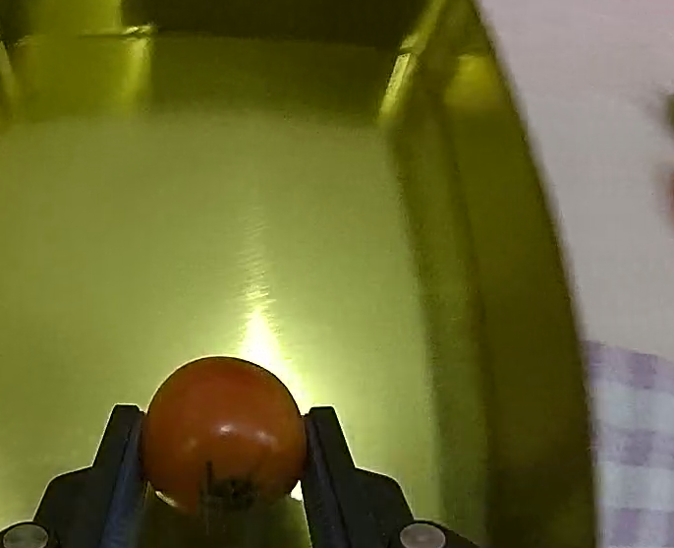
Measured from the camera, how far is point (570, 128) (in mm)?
230

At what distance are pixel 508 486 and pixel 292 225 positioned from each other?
0.099 meters

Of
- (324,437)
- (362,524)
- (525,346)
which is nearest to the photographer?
(362,524)

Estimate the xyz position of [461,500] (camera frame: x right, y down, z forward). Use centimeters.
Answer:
(3.7, 6.3, 16.2)

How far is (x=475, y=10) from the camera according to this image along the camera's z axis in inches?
6.75

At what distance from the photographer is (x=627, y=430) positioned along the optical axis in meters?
0.184

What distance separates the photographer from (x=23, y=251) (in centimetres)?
16.0

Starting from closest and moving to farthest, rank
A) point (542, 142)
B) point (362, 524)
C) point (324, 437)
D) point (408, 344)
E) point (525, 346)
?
1. point (362, 524)
2. point (324, 437)
3. point (525, 346)
4. point (408, 344)
5. point (542, 142)

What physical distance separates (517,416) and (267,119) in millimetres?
121

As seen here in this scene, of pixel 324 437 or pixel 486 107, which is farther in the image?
pixel 486 107

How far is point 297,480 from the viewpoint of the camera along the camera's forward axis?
0.109 meters

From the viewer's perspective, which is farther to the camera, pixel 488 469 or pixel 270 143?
pixel 270 143

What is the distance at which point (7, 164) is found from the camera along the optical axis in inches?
6.63

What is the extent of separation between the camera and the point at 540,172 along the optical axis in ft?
0.486

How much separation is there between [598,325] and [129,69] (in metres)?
0.184

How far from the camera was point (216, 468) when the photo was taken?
98mm

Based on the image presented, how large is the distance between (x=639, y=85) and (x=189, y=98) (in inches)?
8.19

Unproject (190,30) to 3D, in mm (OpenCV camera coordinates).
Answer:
(-50, -87, 199)

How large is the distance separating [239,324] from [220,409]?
66mm

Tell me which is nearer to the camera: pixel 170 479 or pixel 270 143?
pixel 170 479

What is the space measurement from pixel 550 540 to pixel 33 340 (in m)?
0.146

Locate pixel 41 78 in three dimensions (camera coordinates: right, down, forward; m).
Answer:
(-0.100, -0.068, 0.183)

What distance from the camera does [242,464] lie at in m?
0.099
